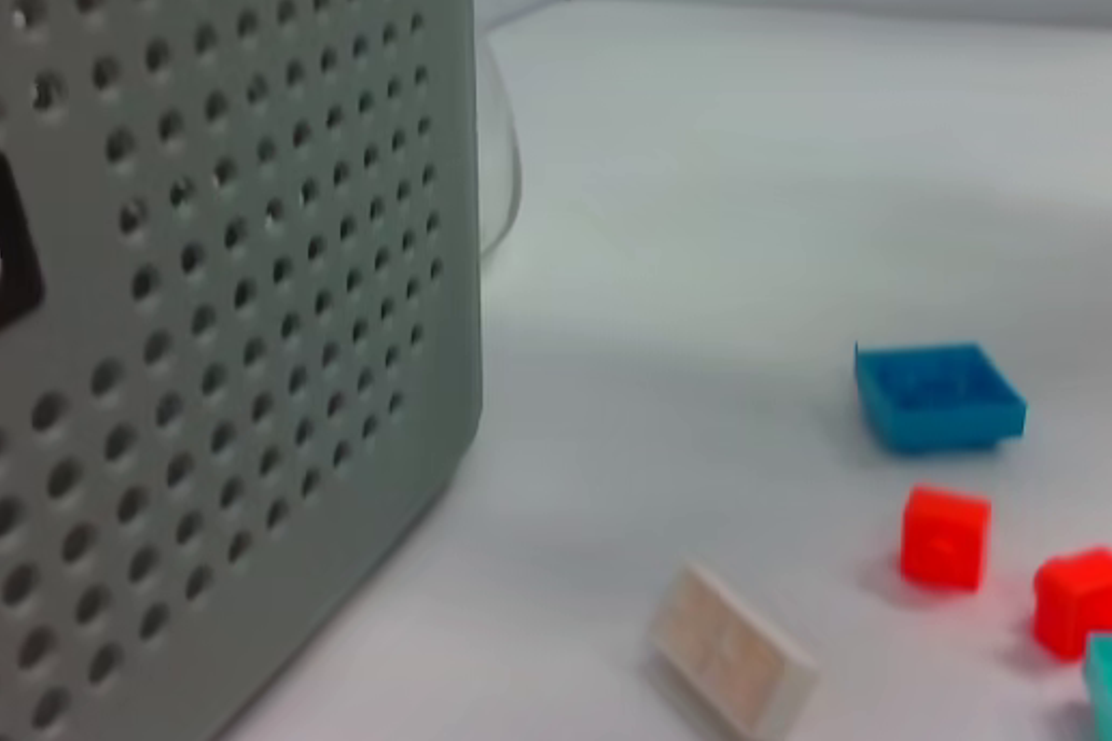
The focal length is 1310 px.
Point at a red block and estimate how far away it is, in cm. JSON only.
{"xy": [1087, 591], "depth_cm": 24.0}
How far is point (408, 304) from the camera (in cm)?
26.4
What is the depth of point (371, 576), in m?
0.275
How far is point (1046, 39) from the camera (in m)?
0.680
